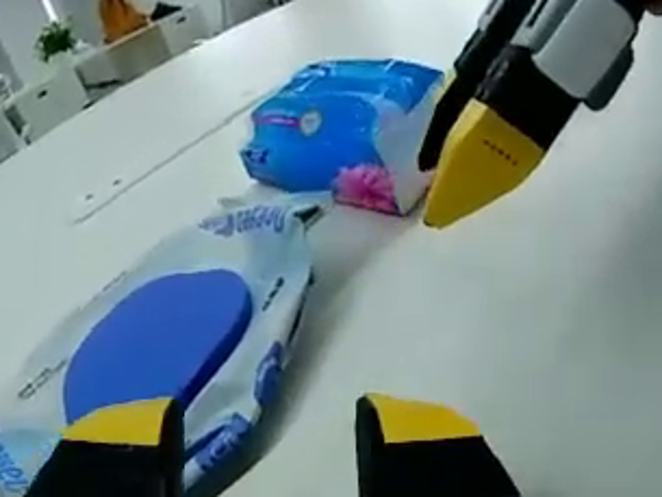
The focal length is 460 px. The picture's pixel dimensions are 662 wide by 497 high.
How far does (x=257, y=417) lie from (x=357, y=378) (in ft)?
0.140

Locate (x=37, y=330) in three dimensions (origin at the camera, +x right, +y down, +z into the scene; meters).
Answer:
(-0.197, 0.063, 0.265)

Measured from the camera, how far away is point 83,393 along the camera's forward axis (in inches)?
7.12

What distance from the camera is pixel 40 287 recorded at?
0.311 m

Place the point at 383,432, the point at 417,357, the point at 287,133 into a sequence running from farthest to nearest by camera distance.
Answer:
the point at 287,133 > the point at 417,357 > the point at 383,432

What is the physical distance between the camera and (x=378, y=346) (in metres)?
0.190

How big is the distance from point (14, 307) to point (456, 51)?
0.485 m

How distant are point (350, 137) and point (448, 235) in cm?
8.2

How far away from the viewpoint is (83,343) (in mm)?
204

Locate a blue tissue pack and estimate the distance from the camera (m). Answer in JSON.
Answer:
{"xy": [344, 124], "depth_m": 0.268}

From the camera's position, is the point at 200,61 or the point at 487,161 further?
the point at 200,61

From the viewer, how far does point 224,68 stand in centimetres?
71.6

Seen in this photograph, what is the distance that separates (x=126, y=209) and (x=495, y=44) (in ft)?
1.098

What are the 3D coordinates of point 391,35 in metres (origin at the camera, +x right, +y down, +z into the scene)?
(0.086, -0.278, 0.559)

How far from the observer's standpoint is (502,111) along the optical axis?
124mm

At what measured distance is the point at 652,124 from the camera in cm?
24.0

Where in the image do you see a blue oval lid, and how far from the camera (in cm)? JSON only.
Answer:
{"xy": [155, 348], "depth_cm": 19.3}

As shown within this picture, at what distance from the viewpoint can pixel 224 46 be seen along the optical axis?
90.3cm

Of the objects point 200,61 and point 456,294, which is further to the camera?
point 200,61
